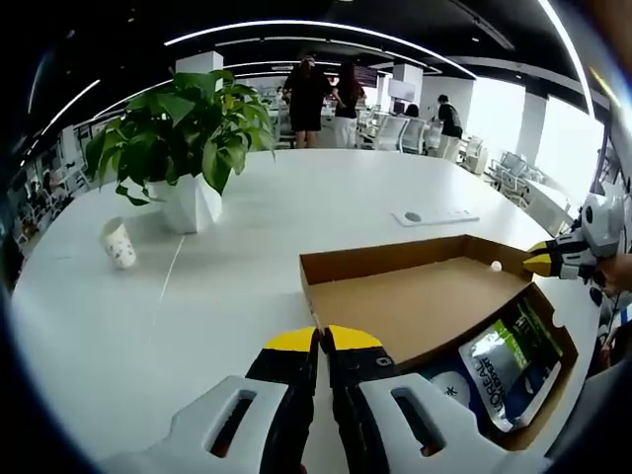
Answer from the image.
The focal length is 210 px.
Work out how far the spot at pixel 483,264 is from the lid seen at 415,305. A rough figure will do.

about 19 cm

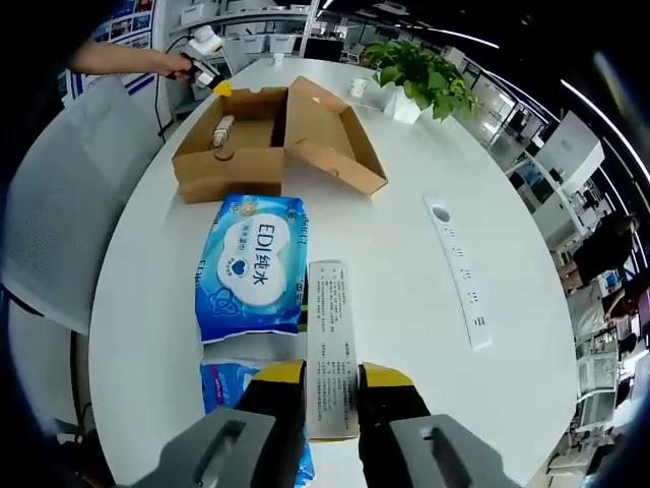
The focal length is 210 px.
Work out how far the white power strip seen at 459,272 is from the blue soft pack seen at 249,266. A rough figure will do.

about 32 cm

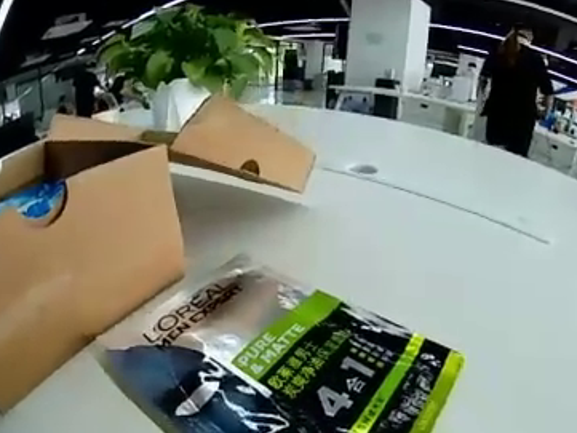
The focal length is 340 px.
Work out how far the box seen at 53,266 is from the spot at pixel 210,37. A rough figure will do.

about 61 cm

